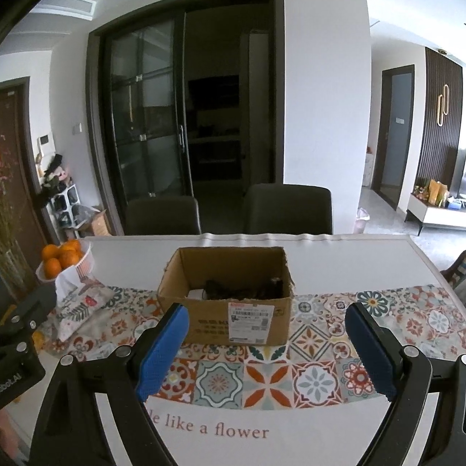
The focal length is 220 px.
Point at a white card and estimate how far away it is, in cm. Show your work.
Position in the image: (250, 321)
Edge pixels: (228, 322), (270, 325)
Size in pixels = √((270 - 228)² + (325 - 322)²) = 42 px
True size ≈ 7.4 cm
Depth = focal length × true size / size in pixels = 220 × 7.4 / 42 = 38.8 cm
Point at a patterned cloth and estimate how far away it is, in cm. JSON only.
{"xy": [318, 368], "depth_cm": 38.3}
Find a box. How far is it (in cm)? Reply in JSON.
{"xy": [236, 267], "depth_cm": 49.0}
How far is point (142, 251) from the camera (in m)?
0.71
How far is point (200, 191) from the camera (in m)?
3.17
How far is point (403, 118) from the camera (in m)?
2.69
